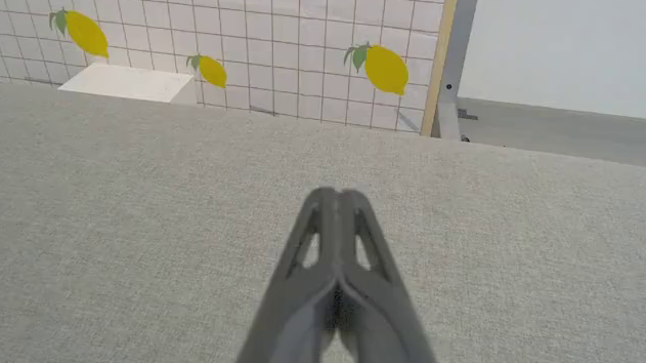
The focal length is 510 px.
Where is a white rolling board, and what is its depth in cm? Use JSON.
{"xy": [106, 79], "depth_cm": 97.8}
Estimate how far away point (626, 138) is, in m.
1.087
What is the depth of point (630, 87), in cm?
102.3
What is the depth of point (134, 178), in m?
0.356
